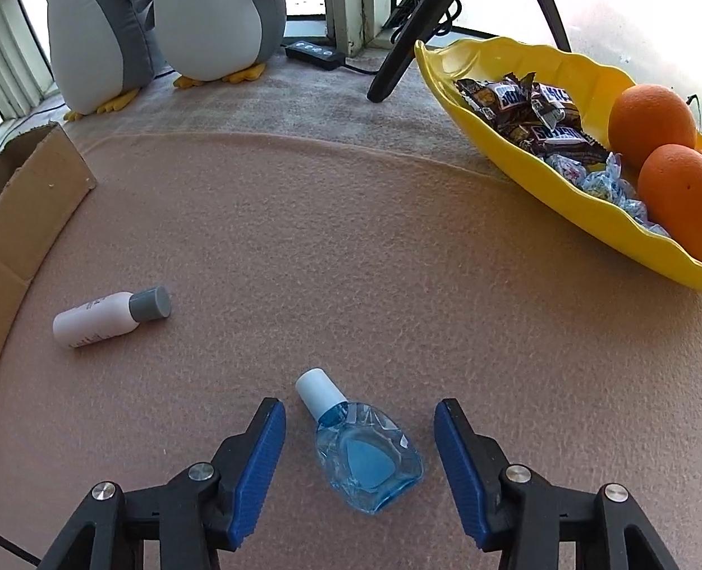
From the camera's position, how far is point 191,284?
0.159 metres

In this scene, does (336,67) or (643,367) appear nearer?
(643,367)

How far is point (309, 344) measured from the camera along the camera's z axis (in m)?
0.140

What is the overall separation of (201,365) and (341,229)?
9.2 centimetres

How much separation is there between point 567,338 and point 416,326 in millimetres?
72

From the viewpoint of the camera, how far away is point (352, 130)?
0.216 meters

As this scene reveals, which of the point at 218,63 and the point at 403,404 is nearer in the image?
the point at 403,404

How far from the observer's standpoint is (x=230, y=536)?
57 millimetres

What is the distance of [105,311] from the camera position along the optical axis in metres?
0.136

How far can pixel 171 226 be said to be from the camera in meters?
0.180

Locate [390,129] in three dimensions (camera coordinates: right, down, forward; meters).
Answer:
(0.025, -0.104, 0.213)

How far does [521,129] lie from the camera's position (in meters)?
0.175

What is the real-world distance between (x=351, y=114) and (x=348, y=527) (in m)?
0.241

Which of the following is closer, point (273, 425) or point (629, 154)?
point (273, 425)

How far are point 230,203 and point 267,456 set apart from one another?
0.142 m

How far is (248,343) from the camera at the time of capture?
0.142 metres

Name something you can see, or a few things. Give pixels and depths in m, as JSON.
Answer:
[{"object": "desk", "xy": [413, 275], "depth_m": 0.154}]

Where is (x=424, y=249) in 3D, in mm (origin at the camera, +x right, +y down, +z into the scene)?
(35, -17, 161)
